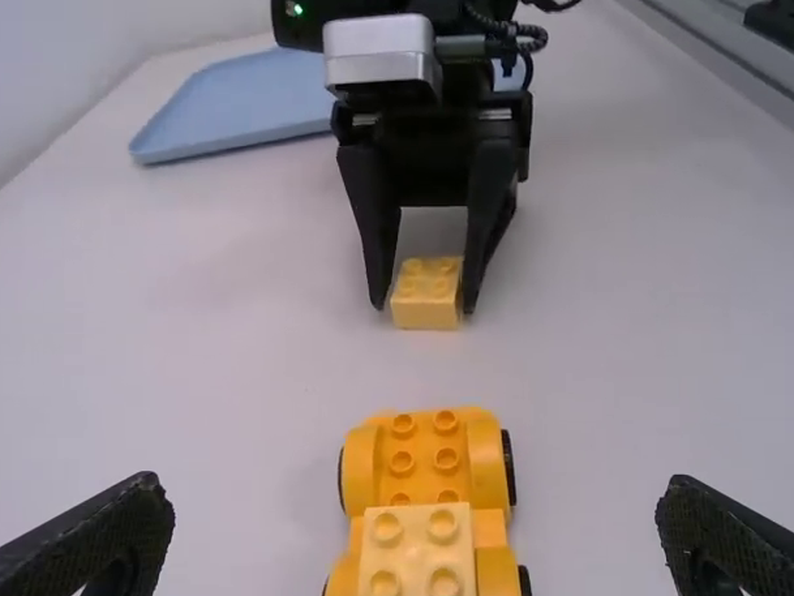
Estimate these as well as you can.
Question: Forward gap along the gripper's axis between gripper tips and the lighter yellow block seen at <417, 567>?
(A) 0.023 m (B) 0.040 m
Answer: A

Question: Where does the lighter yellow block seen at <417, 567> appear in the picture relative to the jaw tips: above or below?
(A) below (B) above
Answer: A

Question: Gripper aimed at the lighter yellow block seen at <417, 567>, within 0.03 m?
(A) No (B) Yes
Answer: A

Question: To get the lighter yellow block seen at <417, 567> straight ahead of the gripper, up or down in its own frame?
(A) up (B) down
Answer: B

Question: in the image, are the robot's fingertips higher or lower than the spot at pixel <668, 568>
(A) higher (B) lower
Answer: A

